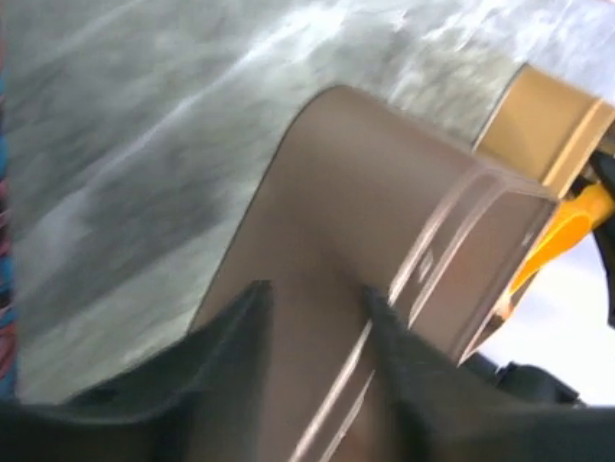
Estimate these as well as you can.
Operator: Report the depth value at the spot at pixel (529, 64).
[A] 30.9 centimetres
[B] 19.6 centimetres
Robot: A
Operator: Report the depth value at the spot at pixel (104, 345).
[A] 31.1 centimetres
[B] 15.7 centimetres
Robot: B
Operator: Report the depth value at the spot at pixel (282, 443).
[A] 3.3 centimetres
[B] 15.8 centimetres
[C] 7.3 centimetres
Robot: B
Operator: Report the depth value at the spot at pixel (204, 12).
[A] 111.3 centimetres
[B] 11.9 centimetres
[C] 52.8 centimetres
[D] 25.1 centimetres
Robot: B
